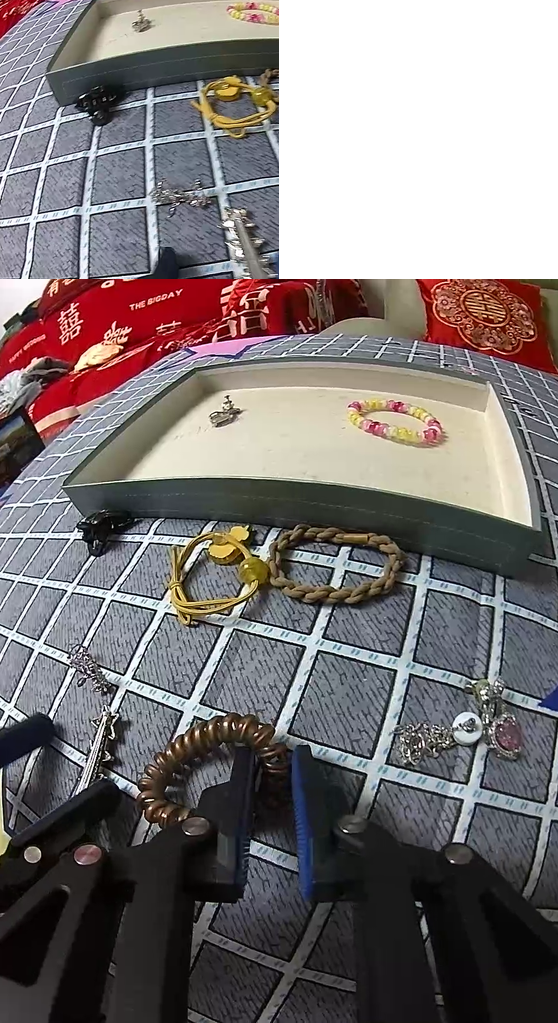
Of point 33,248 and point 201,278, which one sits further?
point 33,248

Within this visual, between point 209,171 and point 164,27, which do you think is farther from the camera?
point 164,27

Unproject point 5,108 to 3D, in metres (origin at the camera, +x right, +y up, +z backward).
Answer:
(-0.146, 0.037, -0.265)

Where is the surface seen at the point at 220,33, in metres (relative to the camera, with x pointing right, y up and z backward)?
(0.076, 0.114, -0.262)

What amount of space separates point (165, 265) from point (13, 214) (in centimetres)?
11.8

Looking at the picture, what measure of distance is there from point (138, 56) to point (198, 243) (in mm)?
137

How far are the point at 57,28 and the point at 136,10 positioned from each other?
0.130 metres

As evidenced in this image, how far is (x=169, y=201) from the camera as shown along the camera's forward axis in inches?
5.70

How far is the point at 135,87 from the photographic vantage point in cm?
21.8

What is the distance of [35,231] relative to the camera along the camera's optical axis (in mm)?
154

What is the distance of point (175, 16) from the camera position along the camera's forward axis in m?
0.316

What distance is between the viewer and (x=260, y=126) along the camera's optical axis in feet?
0.547

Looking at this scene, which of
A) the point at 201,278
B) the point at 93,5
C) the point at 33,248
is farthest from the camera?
the point at 93,5

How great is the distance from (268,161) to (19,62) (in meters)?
0.337

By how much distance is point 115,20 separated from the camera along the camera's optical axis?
1.148 ft

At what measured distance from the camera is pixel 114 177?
0.547 feet

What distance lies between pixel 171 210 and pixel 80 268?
5.9cm

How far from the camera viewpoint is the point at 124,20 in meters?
0.340

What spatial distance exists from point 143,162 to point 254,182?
68 millimetres

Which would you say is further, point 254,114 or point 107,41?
point 107,41

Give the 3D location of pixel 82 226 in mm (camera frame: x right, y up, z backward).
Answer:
(-34, -47, -147)

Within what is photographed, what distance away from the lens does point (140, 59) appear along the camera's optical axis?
200mm

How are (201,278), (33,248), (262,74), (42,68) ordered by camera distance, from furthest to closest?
1. (42,68)
2. (262,74)
3. (33,248)
4. (201,278)
